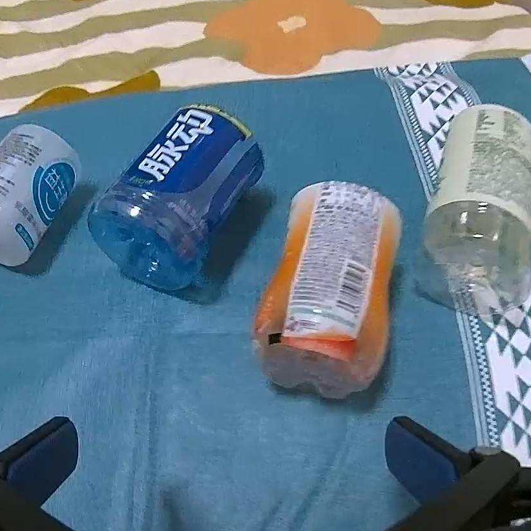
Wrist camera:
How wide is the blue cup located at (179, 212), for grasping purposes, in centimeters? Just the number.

5.5

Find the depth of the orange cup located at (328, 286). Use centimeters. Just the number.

18.9

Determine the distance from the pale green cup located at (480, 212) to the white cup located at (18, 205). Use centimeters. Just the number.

24.2

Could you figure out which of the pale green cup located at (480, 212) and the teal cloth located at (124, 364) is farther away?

teal cloth

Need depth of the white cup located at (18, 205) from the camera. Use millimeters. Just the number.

252

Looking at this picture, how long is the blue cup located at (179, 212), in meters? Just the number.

0.103

